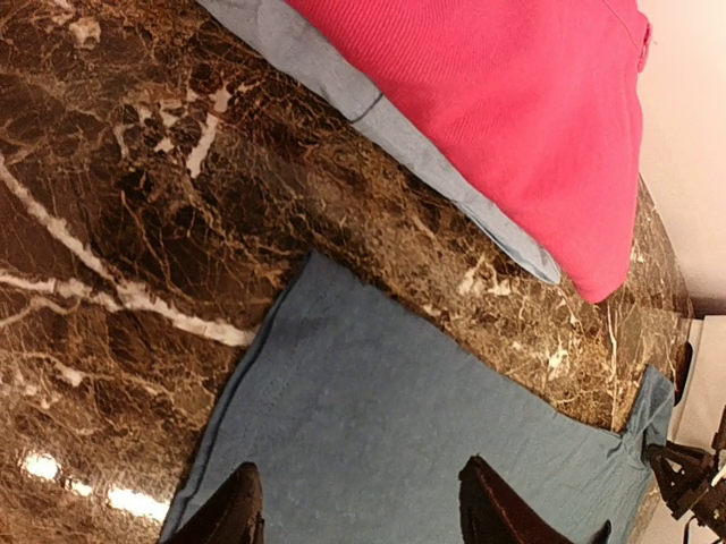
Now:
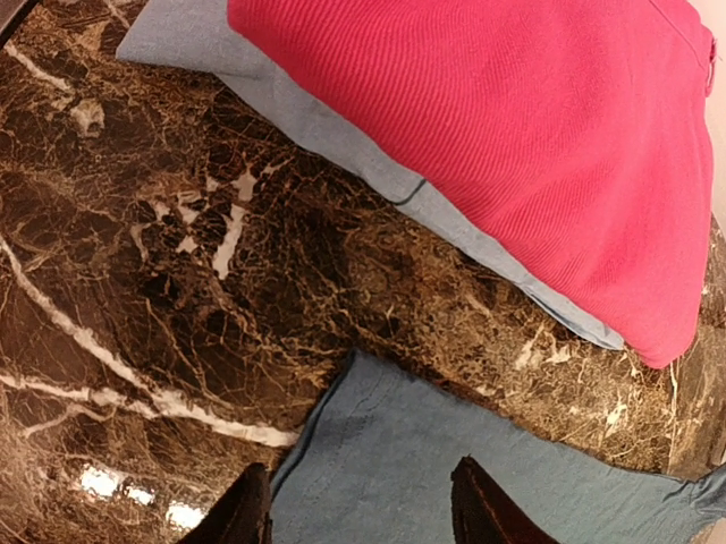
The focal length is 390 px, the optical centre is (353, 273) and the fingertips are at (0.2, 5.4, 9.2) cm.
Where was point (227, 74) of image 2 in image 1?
[217, 2]
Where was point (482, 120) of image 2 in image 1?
[429, 34]
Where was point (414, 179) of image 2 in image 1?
[370, 98]
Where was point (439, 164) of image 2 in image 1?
[393, 67]
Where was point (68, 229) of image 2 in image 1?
[55, 126]
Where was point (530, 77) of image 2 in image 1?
[470, 11]
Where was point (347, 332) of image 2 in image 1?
[304, 236]
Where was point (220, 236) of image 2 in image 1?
[195, 139]
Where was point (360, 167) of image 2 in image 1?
[323, 84]
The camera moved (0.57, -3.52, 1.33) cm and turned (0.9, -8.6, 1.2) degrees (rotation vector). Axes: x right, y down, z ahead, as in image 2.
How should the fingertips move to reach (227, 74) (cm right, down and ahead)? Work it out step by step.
In image 1: (217, 2)
Lens distortion: too large to triangulate
Estimated depth ≈ 10.9 cm
Right of the camera ≈ -4.0 cm
Down from the camera ≈ -6.4 cm
Offset = (right, down, depth) − fingertips = (-4.0, -6.4, 10.9) − (0.2, 5.4, 9.2) = (-4.2, -11.8, 1.7) cm
Between the fingers? no
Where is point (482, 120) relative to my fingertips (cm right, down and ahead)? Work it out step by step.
In image 1: (429, 34)
Lens distortion: too large to triangulate
Estimated depth ≈ 8.5 cm
Right of the camera ≈ 3.1 cm
Down from the camera ≈ -3.7 cm
Offset = (right, down, depth) − fingertips = (3.1, -3.7, 8.5) − (0.2, 5.4, 9.2) = (2.9, -9.1, -0.7) cm
Between the fingers? no
